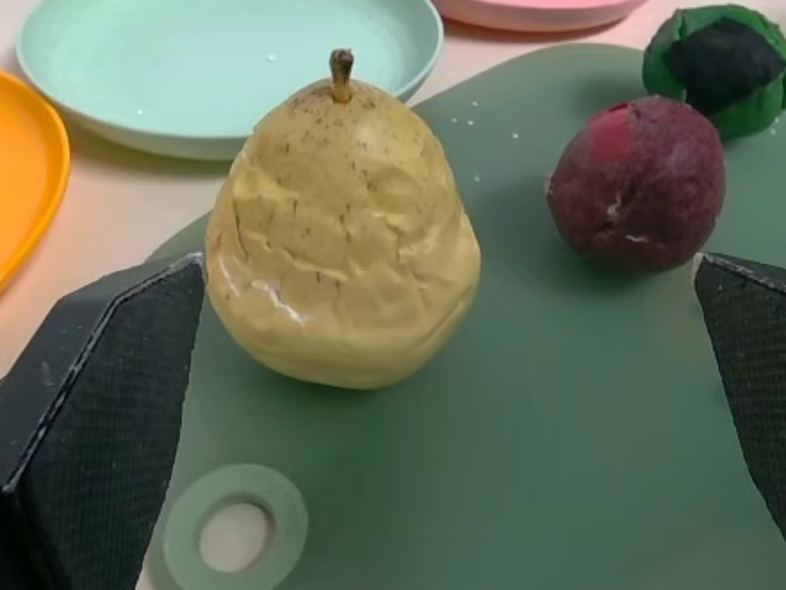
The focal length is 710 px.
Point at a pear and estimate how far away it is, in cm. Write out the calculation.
Location: (344, 257)
Edge pixels: (244, 146), (443, 345)
Apparent span = √((443 − 244)² + (345 − 146)²) = 281 px
True span ≈ 7.1 cm
Distance = focal length × true span ÷ apparent span = 710 × 7.1 ÷ 281 = 17.9 cm
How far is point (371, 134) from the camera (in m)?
0.160
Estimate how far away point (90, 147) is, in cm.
28.6
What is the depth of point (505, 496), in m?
0.179
